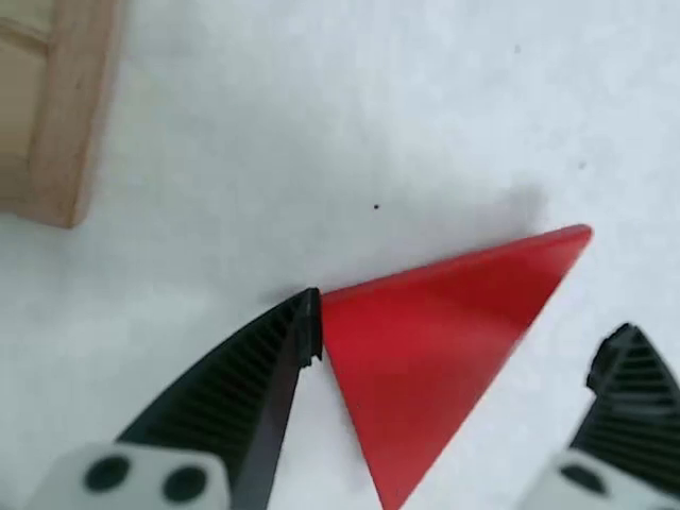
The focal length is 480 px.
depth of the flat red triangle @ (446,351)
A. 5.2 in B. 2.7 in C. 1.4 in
A. 5.2 in
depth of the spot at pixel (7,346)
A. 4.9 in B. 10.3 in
A. 4.9 in
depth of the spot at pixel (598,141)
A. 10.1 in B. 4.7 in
B. 4.7 in
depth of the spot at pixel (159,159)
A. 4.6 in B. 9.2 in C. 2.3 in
A. 4.6 in
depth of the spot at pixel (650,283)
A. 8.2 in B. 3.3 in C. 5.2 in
C. 5.2 in
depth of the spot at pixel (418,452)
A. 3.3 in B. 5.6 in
B. 5.6 in
